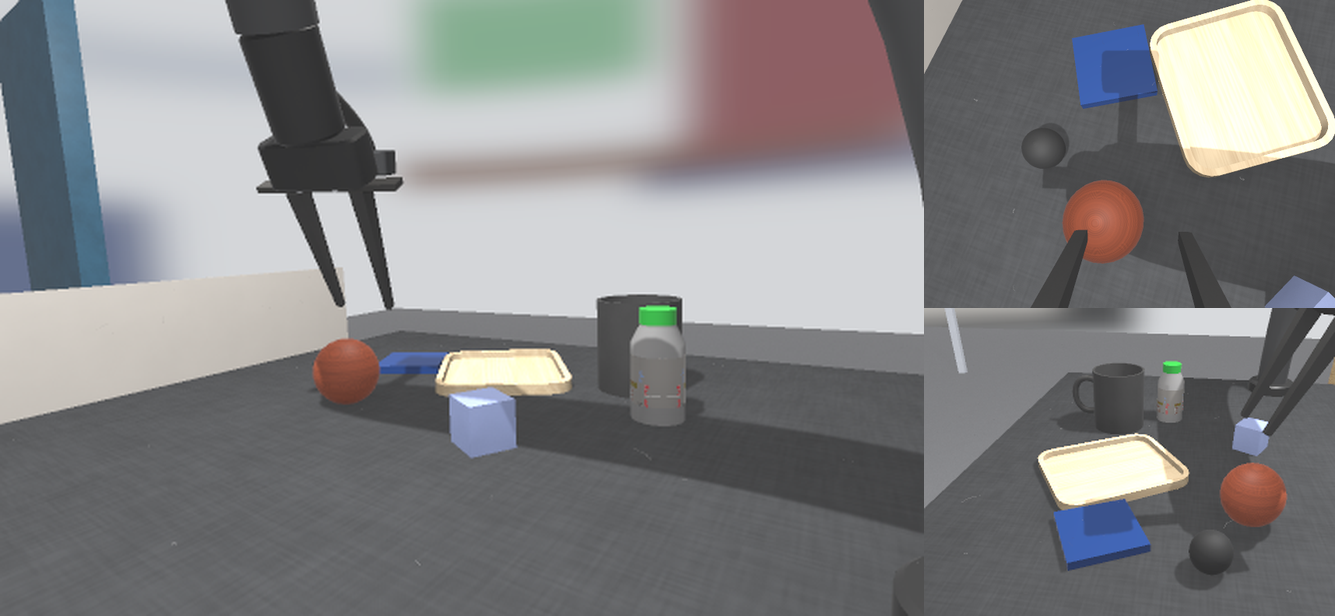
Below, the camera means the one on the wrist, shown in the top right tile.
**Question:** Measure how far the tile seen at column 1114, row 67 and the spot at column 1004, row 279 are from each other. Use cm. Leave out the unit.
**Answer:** 24.0

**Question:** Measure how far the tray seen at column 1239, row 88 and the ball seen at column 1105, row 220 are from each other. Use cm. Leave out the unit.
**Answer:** 19.2

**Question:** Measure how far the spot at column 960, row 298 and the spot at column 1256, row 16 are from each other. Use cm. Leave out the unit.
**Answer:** 42.3

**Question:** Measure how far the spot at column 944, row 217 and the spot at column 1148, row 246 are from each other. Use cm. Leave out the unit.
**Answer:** 21.2

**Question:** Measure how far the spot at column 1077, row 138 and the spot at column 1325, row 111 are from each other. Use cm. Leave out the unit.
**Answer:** 24.7

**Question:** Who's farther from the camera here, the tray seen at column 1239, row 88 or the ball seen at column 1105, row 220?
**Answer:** tray

